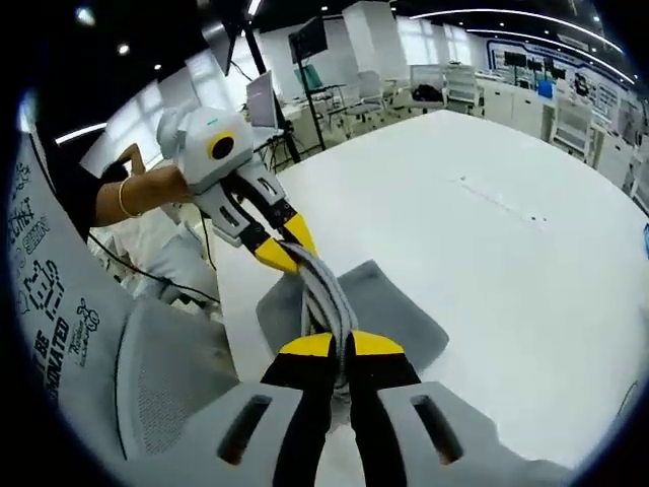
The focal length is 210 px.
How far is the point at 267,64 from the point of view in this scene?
3.212 meters

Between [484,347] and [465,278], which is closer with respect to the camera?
[484,347]

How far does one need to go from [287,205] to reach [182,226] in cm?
100.1

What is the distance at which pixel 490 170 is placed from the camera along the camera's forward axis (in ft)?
1.455

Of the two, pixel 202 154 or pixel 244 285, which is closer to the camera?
pixel 202 154

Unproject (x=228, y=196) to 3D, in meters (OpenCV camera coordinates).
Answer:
(-0.112, -0.042, 0.201)

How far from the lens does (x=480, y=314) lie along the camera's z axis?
23.1 centimetres

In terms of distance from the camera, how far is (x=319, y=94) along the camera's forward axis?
2006 millimetres

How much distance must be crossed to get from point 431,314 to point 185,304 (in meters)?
1.248

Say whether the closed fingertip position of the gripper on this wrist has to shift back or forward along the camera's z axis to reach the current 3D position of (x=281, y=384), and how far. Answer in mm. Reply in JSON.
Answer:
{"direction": "back", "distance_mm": 67}

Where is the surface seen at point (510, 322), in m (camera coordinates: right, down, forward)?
(0.237, 0.116, 0.203)

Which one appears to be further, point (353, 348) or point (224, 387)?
point (224, 387)

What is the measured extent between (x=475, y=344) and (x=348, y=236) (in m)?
0.284

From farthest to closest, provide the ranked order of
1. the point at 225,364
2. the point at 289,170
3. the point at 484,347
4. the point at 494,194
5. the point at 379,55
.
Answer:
1. the point at 379,55
2. the point at 289,170
3. the point at 494,194
4. the point at 225,364
5. the point at 484,347

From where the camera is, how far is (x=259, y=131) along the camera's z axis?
2.616 feet

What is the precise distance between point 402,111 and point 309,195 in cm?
388.2

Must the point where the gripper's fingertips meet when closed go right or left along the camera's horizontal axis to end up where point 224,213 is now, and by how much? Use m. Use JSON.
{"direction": "left", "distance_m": 0.120}

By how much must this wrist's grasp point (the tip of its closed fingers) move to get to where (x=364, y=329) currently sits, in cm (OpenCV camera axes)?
(2.6, 6.7, 13.8)

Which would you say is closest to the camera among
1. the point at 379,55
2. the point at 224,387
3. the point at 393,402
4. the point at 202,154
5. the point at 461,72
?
the point at 393,402

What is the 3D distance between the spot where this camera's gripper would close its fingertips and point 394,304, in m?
0.173

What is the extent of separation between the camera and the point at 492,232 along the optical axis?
315 mm

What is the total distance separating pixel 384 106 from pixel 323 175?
3160 millimetres

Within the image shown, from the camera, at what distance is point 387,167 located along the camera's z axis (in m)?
0.556

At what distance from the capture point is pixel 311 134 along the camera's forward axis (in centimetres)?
296.3

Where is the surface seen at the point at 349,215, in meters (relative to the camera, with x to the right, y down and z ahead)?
(0.028, -0.044, 0.448)

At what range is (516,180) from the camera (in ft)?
1.290

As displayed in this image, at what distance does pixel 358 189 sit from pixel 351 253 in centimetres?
20.2
